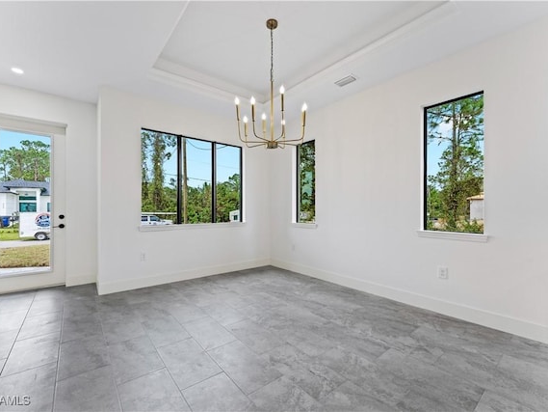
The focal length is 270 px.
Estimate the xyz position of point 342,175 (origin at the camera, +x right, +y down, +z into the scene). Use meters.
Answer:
(1.06, -0.48, 4.13)

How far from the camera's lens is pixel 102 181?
3647 millimetres

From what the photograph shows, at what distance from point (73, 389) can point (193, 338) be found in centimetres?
91

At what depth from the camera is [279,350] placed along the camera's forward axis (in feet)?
7.36

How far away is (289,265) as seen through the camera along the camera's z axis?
16.6ft

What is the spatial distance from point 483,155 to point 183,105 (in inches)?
164

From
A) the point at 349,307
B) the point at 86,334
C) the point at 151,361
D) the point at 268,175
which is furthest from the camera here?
the point at 268,175

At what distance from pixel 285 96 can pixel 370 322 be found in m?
3.31

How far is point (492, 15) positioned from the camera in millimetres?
2399

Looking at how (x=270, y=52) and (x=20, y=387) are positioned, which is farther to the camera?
(x=270, y=52)

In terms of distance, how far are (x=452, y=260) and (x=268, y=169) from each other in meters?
3.55

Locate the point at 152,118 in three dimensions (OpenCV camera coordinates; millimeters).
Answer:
(-1875, -1353, 4096)

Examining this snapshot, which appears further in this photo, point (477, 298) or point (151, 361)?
point (477, 298)

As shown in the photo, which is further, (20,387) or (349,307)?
(349,307)

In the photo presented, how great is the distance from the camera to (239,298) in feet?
11.5

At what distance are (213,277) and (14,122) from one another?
3.64 metres

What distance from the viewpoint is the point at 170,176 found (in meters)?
4.40

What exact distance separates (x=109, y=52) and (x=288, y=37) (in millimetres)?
1985

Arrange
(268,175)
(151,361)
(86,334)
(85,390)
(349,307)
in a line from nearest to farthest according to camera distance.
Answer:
1. (85,390)
2. (151,361)
3. (86,334)
4. (349,307)
5. (268,175)

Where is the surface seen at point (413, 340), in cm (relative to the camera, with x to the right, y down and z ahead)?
(126, 121, 242)

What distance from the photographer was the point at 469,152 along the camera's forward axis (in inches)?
117

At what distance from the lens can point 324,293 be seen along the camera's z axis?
3704mm

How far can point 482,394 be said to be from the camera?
5.68 feet
